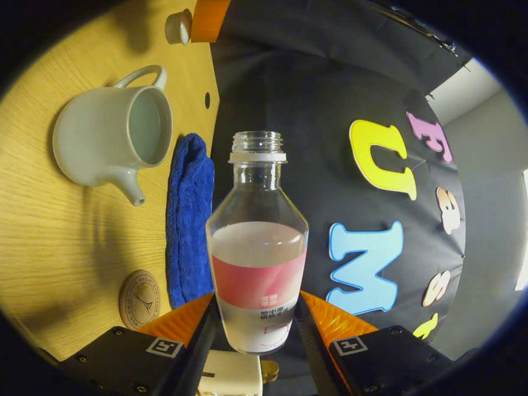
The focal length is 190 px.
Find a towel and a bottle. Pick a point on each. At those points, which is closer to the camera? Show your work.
Towel: pixel (191, 178), depth ~ 30.3 cm
Bottle: pixel (255, 225), depth ~ 9.0 cm
Depths: 9.0 < 30.3
Closer to the camera: bottle
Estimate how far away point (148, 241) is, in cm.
21.2
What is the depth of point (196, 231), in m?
0.313
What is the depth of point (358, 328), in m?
0.075
